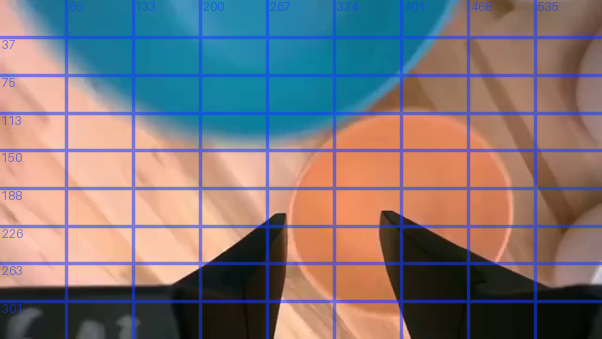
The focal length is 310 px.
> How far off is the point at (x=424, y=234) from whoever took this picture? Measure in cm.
8.4 cm
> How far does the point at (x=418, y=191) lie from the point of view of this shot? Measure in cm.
26.3 cm
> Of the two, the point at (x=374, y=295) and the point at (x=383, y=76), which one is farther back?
the point at (x=374, y=295)
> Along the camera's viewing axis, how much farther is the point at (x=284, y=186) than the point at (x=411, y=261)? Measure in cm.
19.6 cm
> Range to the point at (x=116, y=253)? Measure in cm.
30.2 cm
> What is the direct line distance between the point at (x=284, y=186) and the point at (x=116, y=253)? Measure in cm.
18.4 cm
